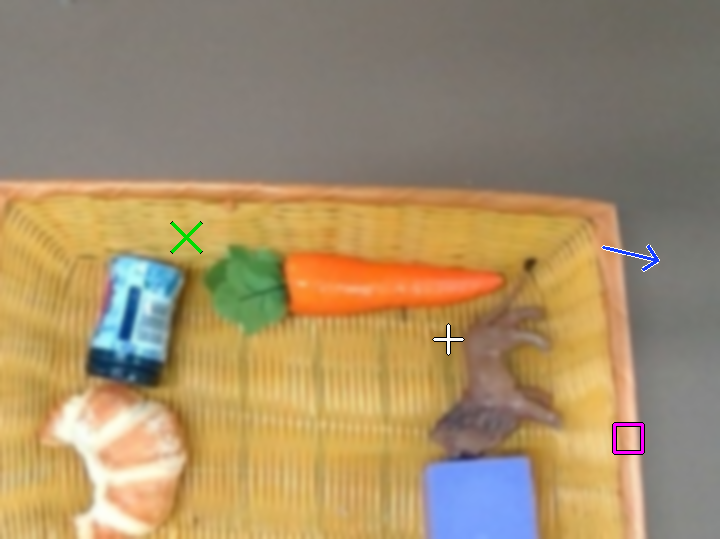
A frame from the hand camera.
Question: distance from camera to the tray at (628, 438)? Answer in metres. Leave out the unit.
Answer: 0.505

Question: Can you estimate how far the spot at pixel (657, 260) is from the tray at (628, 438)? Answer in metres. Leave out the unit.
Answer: 0.143

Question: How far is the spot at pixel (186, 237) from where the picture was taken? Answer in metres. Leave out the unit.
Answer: 0.560

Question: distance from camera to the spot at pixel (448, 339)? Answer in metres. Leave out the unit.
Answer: 0.574

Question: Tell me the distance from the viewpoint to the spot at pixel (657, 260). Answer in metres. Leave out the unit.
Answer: 0.594

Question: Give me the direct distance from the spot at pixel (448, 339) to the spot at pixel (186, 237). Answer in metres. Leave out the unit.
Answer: 0.182

